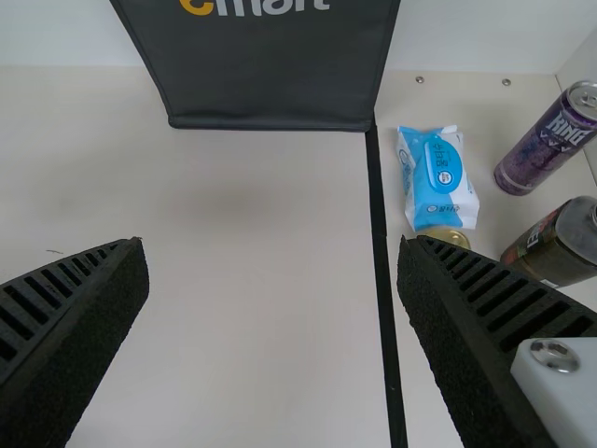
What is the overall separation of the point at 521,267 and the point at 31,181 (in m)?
0.639

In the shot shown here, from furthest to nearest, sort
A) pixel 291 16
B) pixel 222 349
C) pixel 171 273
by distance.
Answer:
pixel 171 273, pixel 222 349, pixel 291 16

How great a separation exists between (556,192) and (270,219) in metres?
0.399

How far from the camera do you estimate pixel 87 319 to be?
0.258ft

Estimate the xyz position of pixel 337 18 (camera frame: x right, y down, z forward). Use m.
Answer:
(0.040, -0.216, 0.383)

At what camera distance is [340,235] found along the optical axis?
18.63 inches

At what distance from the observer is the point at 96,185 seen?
1.636 ft

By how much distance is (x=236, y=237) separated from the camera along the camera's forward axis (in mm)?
470

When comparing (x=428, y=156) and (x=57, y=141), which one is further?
(x=57, y=141)

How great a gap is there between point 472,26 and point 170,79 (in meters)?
0.435

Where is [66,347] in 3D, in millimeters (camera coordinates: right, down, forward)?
(-46, 24, 71)

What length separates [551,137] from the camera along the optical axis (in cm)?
40.1

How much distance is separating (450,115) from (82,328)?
0.589 meters

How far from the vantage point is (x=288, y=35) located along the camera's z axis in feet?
1.316

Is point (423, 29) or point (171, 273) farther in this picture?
point (423, 29)

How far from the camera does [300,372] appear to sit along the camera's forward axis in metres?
0.403

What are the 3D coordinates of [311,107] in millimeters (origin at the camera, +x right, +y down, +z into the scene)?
(16, -161, 510)

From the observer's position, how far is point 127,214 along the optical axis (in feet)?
1.578

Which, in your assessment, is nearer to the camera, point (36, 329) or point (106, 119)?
point (36, 329)

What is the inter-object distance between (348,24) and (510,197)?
1.041 ft

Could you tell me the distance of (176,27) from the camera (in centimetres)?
39.3

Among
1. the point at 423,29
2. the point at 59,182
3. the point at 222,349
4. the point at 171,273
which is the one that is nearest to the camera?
the point at 222,349

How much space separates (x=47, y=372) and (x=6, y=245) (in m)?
0.512
